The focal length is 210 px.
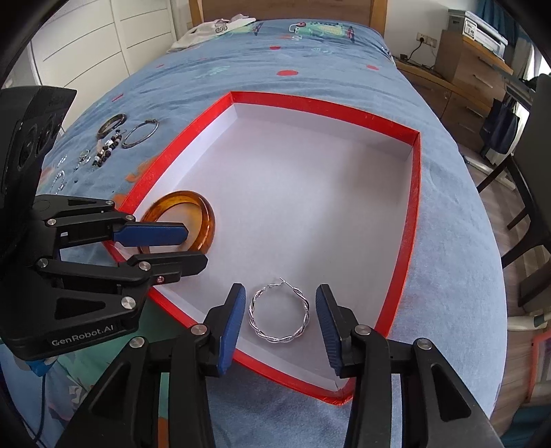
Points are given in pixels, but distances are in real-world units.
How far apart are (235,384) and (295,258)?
0.295 feet

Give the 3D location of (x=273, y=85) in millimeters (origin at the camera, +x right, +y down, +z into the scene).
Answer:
(-12, -255, 298)

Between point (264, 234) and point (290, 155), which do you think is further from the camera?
point (290, 155)

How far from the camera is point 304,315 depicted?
0.404 feet

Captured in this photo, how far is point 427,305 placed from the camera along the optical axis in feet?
0.374

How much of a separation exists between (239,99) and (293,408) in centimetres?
27.8

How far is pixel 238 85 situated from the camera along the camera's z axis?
0.309 meters

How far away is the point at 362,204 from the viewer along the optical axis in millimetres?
158

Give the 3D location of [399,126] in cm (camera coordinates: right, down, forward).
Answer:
(10.3, -9.4, 14.6)

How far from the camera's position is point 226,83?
32.3cm

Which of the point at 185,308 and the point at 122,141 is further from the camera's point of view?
the point at 122,141

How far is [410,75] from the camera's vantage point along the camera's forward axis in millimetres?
876

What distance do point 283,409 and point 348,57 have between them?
80.6cm

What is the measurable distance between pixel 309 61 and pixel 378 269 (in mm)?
560

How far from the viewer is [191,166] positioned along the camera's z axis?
0.197m

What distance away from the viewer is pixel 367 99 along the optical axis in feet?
0.865

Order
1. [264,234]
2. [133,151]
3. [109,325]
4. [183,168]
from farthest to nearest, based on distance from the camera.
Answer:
[133,151]
[183,168]
[264,234]
[109,325]
